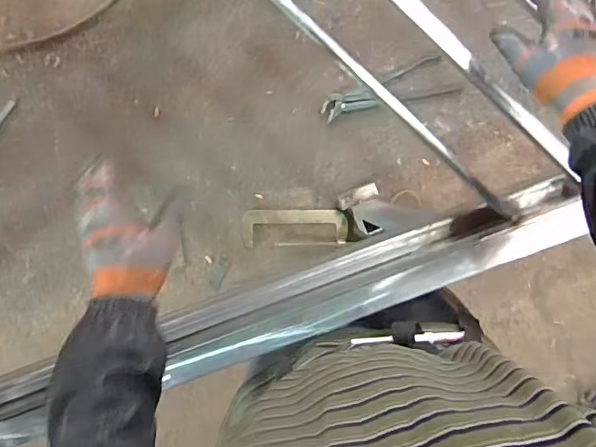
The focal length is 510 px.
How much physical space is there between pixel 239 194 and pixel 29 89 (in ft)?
2.061

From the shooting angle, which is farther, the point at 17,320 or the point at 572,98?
the point at 17,320

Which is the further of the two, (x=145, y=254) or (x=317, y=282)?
(x=317, y=282)

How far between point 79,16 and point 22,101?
275 mm

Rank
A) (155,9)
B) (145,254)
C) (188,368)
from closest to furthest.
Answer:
(145,254)
(188,368)
(155,9)

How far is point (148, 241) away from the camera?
50.1 cm

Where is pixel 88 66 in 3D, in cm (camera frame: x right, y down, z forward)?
(-56.7, -42.6, 138.1)

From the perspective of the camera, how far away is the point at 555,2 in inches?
20.64

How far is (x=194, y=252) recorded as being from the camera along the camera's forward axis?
145.6 centimetres

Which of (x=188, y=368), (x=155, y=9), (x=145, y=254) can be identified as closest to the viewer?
(x=145, y=254)

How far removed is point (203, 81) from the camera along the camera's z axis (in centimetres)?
140.4

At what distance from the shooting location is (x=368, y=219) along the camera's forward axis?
4.459 ft

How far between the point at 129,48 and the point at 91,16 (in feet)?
0.417

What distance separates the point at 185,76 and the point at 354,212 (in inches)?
23.40

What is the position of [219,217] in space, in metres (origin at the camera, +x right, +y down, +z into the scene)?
(-0.221, -0.016, 1.433)

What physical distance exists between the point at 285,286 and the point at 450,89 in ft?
3.063

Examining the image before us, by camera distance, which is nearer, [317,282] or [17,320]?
[317,282]

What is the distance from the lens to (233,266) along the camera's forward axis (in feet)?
4.755

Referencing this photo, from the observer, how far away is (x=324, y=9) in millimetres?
1402

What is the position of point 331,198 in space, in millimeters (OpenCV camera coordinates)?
(94, -72, 1454)

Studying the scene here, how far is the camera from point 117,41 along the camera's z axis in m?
1.381

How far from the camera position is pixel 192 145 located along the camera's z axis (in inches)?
56.17

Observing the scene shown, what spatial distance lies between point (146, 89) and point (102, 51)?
0.493 feet
